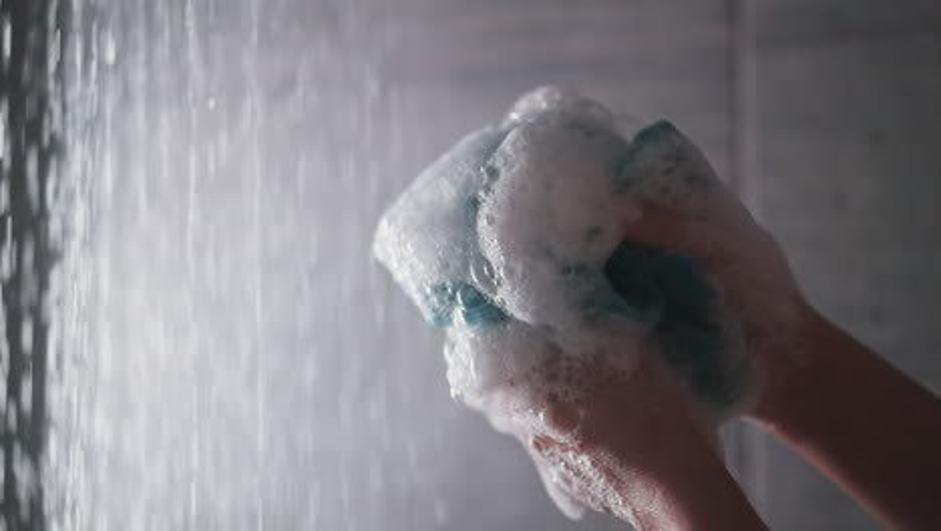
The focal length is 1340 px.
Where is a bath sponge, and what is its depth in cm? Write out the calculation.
Pixel: (559, 260)
Edges: (415, 184), (748, 373)
Apparent span = sqrt((748 - 415)^2 + (373 - 184)^2) = 383 px
Actual span: about 15.0 cm
Depth = focal length * actual span / apparent span = 1340 * 15.0 / 383 = 52.5 cm
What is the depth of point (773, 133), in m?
0.66
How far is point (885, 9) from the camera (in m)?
0.64
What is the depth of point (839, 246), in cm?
65.0
